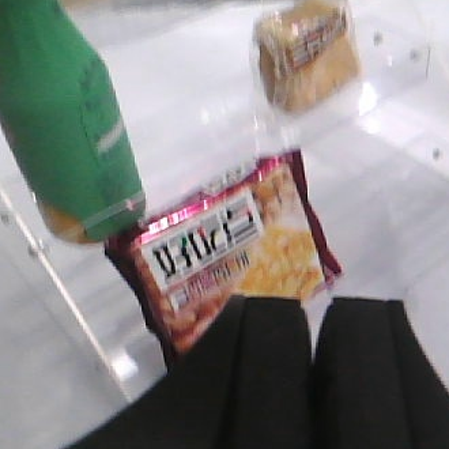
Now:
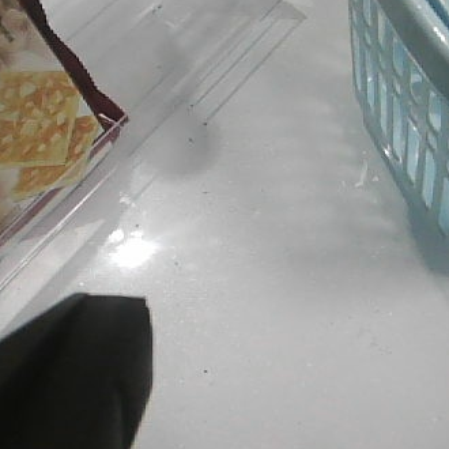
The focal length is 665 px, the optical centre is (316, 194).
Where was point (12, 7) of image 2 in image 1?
[288, 182]
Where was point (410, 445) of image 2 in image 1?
out of view
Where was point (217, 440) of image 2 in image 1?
out of view
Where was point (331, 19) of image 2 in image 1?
out of view
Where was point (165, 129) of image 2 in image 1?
[370, 289]
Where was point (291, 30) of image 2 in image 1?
out of view
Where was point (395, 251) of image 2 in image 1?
out of view
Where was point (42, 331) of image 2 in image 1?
on the gripper
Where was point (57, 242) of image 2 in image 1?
hidden
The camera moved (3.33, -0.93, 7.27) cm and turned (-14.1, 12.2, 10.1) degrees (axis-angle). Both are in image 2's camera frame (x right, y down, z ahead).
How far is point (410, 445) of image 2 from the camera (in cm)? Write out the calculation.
Same point in image 1: out of view, so can't triangulate
Depth: about 33.5 cm
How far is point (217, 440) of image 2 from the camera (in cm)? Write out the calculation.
Same point in image 1: out of view, so can't triangulate
Depth: about 33.7 cm
